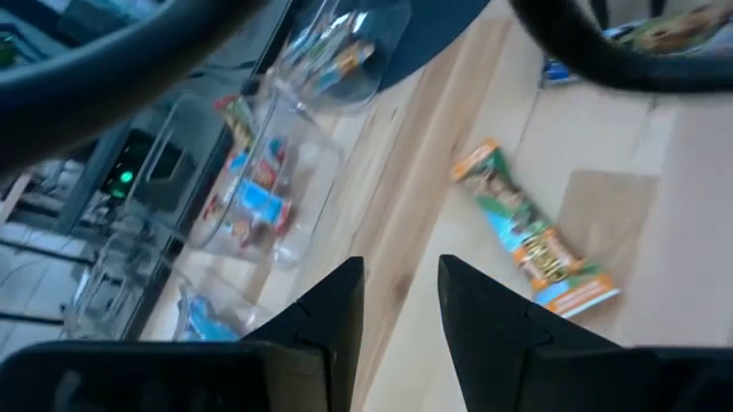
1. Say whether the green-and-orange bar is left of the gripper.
No.
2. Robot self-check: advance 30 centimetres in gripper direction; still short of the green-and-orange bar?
No.
